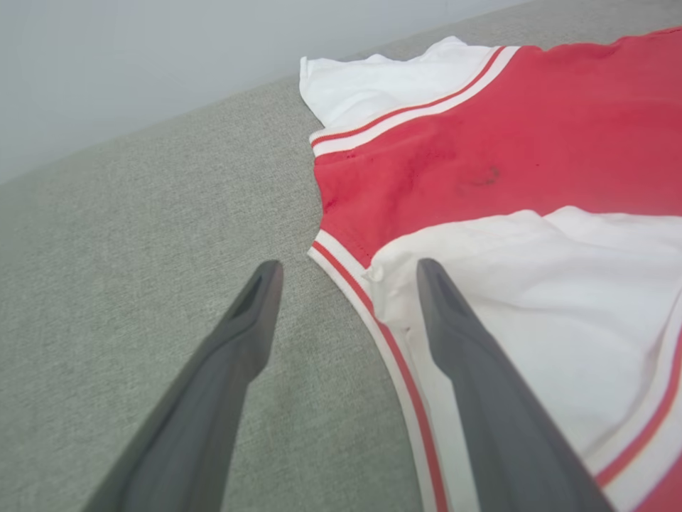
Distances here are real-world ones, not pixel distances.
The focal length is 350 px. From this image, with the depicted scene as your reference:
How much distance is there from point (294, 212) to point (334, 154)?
4.2 centimetres

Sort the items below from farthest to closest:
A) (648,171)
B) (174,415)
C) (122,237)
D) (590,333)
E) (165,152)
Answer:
(165,152), (122,237), (648,171), (590,333), (174,415)

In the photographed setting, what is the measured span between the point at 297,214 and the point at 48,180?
0.726ft

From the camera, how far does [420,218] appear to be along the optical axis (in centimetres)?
17.9

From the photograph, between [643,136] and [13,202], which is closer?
[643,136]

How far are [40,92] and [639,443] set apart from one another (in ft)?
1.859

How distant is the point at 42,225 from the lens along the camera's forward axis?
0.794 ft

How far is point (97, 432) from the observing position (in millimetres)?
156

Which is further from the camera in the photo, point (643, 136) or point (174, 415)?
point (643, 136)

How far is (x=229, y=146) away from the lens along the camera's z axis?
0.251m

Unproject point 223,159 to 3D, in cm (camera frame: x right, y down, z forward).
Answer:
(-8.1, -6.7, 24.2)

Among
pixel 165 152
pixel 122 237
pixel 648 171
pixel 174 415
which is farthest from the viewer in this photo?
pixel 165 152

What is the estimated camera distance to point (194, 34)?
1.251ft

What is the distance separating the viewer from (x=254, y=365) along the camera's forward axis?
3.47 inches

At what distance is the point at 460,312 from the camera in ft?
0.266

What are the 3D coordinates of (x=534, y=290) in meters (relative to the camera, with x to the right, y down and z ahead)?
(0.077, 0.014, 0.132)

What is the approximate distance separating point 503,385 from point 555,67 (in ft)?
0.828

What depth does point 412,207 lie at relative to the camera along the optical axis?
0.184 metres

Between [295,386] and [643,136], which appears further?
[643,136]

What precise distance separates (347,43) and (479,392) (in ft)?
1.556

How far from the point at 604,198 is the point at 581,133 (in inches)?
1.96

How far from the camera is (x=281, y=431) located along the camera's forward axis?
14.2 cm

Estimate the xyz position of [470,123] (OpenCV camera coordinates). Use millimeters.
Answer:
(82, -84, 211)
